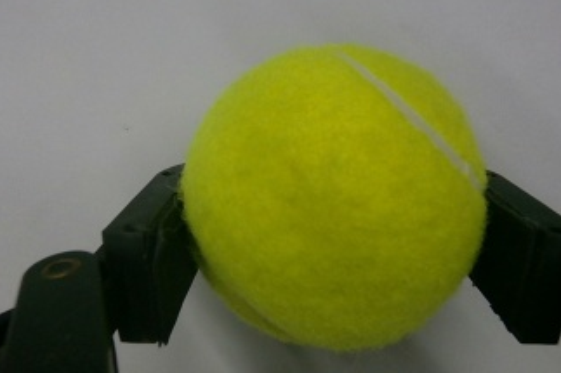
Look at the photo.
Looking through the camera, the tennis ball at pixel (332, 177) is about 0.061 m away.
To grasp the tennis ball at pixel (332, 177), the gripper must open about 0.058 m.
